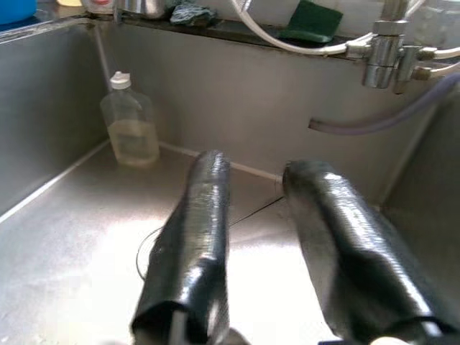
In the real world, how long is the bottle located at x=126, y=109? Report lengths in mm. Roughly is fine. It measures roughly 166 millimeters.
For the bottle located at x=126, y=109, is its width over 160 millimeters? no
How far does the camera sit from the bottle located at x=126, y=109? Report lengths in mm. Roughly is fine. Looks like 462 millimeters.
